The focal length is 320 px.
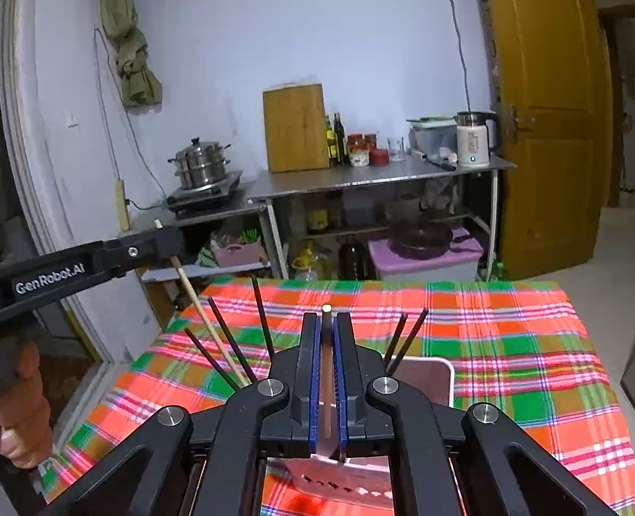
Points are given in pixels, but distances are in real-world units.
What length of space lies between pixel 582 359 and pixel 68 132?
167.7cm

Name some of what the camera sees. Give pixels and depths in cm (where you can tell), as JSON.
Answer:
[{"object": "steel counter", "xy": [377, 176], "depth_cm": 130.3}, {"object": "cutting board", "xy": [297, 128], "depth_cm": 154.0}, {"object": "wooden chopstick", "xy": [197, 303]}, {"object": "kettle", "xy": [474, 139], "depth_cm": 117.3}, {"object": "white holder", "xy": [440, 375], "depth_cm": 25.2}]

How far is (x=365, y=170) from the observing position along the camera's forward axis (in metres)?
1.430

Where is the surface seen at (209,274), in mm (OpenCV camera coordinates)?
(-493, 77, 1421)

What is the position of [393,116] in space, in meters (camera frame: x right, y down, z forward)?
(0.399, -0.743, 1.548)

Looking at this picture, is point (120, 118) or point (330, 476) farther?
point (120, 118)

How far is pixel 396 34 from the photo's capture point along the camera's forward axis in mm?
1350

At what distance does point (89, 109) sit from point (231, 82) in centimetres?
76.0

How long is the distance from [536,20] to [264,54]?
1427 mm

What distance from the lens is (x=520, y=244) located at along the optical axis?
148.8cm

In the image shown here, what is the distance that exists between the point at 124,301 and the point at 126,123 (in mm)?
911

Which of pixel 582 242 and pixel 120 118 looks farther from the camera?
pixel 582 242

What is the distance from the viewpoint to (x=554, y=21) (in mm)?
942

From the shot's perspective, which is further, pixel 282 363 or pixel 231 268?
pixel 231 268

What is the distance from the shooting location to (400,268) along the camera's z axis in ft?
4.613

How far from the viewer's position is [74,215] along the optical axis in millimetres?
1033

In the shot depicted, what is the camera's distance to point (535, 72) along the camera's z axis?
1090 mm

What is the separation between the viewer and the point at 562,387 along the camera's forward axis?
302 millimetres
